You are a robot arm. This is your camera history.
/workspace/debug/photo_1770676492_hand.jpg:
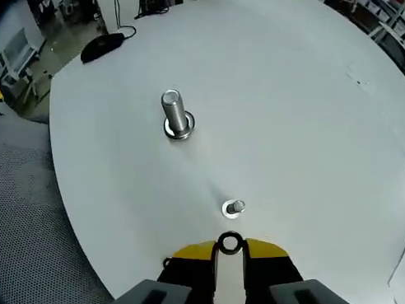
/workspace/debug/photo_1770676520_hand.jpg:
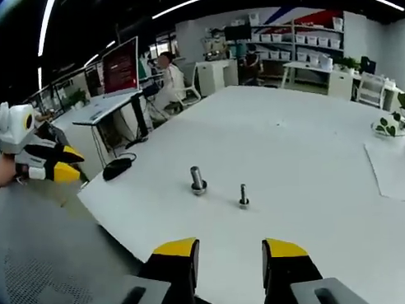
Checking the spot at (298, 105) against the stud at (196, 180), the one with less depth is the stud at (196, 180).
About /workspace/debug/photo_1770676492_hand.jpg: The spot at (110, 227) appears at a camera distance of 170 millimetres.
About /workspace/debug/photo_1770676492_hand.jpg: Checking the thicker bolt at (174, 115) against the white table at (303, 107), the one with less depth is the thicker bolt.
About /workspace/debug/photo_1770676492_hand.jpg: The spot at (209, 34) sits 286 millimetres from the camera.
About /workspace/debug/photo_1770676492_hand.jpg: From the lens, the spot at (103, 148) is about 206 millimetres away.
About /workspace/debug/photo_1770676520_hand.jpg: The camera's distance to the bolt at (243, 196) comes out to 319 millimetres.
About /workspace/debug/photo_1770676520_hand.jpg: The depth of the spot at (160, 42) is 4557 millimetres.
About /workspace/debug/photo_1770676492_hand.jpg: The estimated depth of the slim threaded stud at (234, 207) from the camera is 164 millimetres.
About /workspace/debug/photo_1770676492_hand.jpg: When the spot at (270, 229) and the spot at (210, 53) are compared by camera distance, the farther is the spot at (210, 53).
